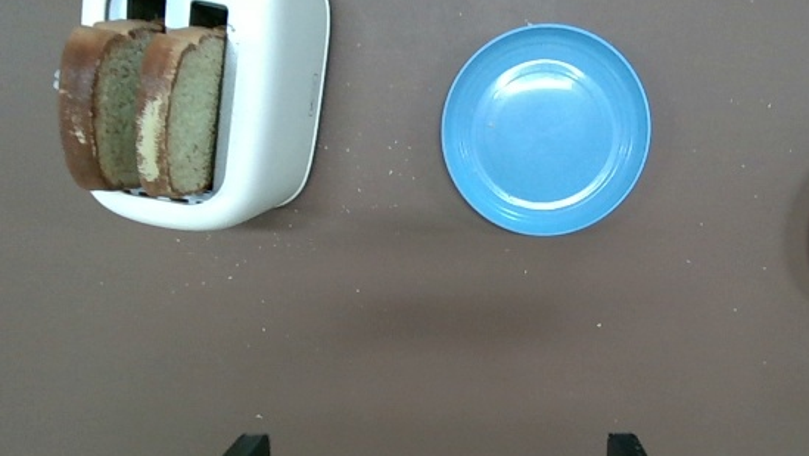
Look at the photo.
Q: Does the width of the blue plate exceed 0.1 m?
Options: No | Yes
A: Yes
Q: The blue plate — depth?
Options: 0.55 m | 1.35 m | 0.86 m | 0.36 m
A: 0.55 m
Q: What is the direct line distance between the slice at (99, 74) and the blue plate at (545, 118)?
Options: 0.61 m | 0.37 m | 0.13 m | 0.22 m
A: 0.37 m
